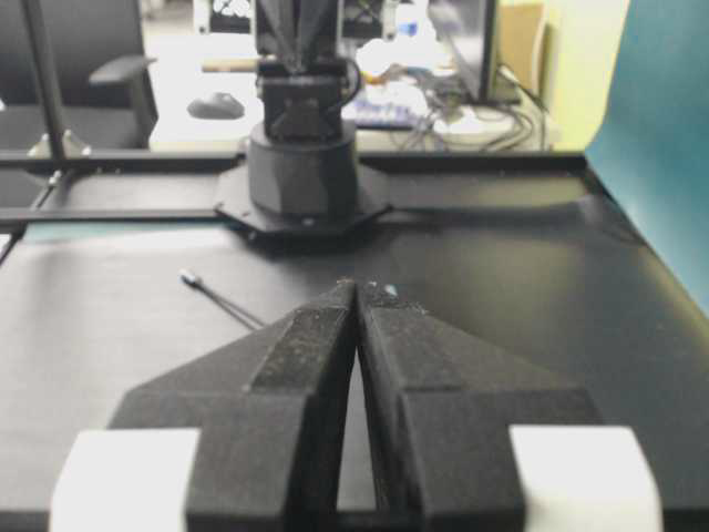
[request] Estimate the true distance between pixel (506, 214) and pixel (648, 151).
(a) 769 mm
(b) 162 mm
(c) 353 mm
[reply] b
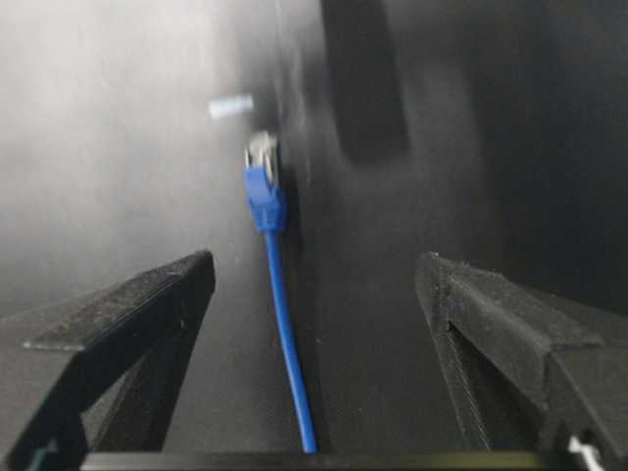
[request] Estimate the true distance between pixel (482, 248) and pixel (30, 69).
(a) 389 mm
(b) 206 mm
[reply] b
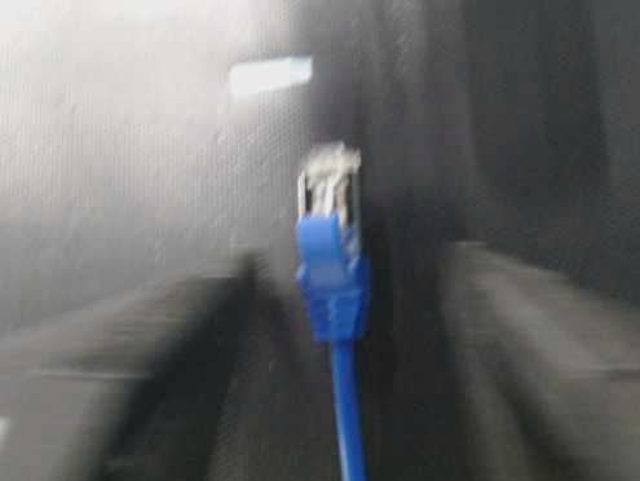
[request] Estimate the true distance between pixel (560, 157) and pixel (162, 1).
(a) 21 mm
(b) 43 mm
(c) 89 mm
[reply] c
